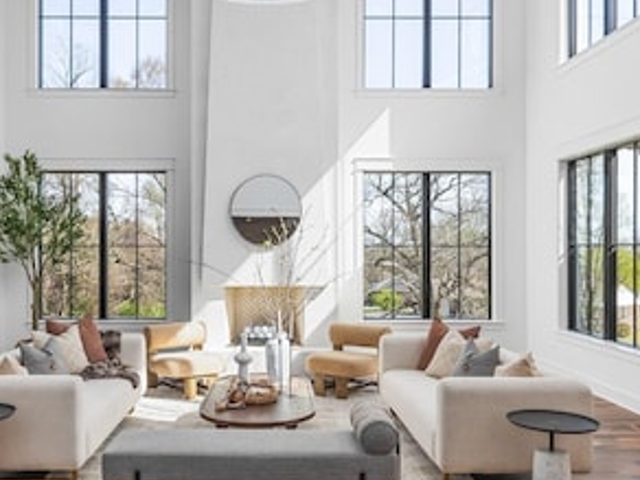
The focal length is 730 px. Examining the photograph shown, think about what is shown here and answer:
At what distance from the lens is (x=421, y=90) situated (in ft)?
29.3

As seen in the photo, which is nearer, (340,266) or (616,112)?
(616,112)

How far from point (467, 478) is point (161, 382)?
4.04 m

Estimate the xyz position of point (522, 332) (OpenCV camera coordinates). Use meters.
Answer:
(2.43, 1.12, 8.93)

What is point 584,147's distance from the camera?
7484mm

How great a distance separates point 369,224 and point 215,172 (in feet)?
6.40

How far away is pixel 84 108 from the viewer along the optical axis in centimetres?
877

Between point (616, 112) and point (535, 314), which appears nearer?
point (616, 112)

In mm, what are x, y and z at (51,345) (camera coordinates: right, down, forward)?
(-2014, 790, 5331)

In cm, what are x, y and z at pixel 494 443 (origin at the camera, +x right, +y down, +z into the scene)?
(100, 119, 426)

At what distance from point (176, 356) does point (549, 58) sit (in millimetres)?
5251

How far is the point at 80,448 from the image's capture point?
4272mm

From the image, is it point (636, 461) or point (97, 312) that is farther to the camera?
point (97, 312)

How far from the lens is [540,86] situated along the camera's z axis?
28.2 feet

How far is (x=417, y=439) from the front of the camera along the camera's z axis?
16.1 feet

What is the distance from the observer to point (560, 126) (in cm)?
809

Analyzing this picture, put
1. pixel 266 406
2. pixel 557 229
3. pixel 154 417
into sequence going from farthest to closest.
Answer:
pixel 557 229
pixel 154 417
pixel 266 406

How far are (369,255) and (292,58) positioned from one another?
8.19 ft

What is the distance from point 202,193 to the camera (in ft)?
28.0

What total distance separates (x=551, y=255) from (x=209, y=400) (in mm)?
4794

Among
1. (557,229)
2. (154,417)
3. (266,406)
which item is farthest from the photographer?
(557,229)

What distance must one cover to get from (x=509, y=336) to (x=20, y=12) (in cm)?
713

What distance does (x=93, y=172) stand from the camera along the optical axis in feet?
28.9
